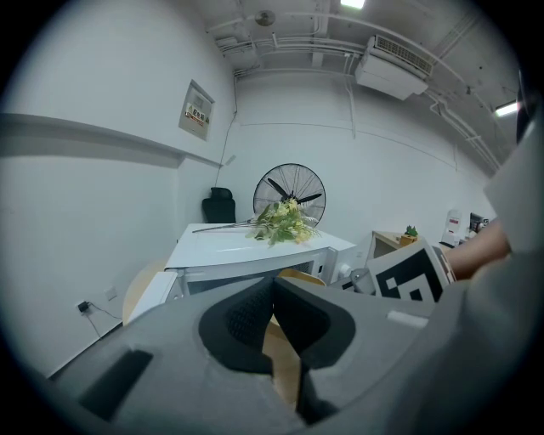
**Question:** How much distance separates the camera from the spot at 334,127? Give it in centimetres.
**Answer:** 150.3 centimetres

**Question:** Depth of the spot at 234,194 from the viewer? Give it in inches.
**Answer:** 72.4 inches

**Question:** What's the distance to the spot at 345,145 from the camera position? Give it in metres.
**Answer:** 1.520 metres

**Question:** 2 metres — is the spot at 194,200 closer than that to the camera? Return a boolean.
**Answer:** true

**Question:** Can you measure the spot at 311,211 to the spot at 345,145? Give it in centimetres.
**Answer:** 110.8 centimetres

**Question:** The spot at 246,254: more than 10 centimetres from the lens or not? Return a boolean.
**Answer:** true

